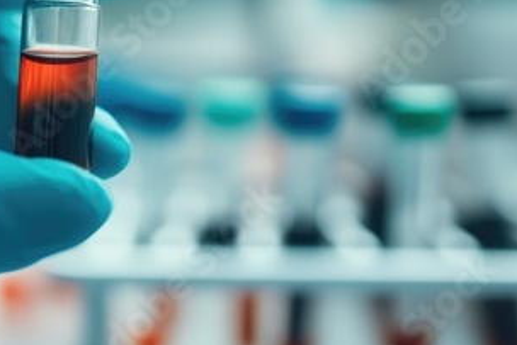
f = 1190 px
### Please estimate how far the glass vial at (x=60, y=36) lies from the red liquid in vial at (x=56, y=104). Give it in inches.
0.6 in

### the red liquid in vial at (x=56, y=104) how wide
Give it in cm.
1.5 cm

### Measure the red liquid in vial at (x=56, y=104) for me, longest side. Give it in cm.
2.2 cm

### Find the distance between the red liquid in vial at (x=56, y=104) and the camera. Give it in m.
0.241 m

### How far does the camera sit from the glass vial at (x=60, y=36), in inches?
9.8 in

